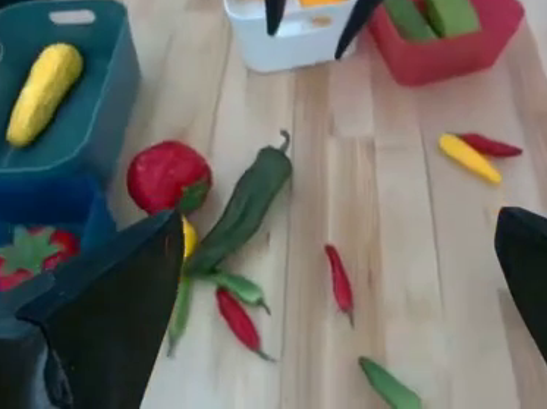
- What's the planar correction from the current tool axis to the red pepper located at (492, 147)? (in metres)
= 0.165 right, 0.088 down
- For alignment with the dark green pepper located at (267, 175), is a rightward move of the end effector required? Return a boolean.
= false
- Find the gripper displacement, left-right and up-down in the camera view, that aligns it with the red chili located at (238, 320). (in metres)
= 0.054 left, 0.185 down
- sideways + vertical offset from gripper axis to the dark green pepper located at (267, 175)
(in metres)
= 0.036 left, 0.101 down
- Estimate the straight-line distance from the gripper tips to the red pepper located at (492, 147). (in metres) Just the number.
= 0.359
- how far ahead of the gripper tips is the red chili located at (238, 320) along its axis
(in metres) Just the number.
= 0.193
